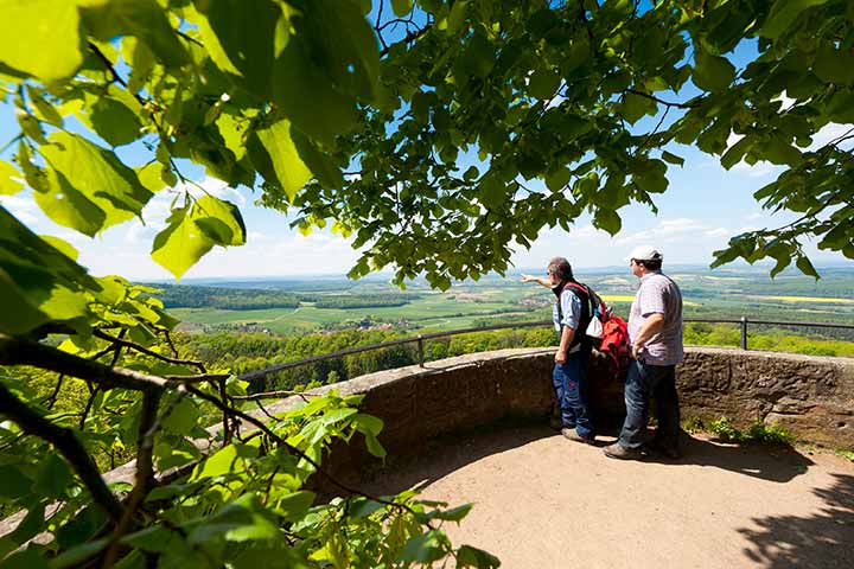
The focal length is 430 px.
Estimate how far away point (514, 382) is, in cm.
419.7
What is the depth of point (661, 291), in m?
3.240
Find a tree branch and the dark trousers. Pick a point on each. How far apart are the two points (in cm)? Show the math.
Tree branch: pixel (294, 449), depth ≈ 115.6 cm
Dark trousers: pixel (639, 404), depth ≈ 344.7 cm
Offset in the image plane ≈ 211.5 cm
Depth offset = 344.7 - 115.6 = 229.1 cm
Distance = √(offset in the image plane² + depth offset²) = √(211.5² + 229.1²) = 311.8 cm
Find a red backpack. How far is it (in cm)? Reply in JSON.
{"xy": [606, 330], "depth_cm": 381.4}
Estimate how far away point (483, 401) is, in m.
4.094
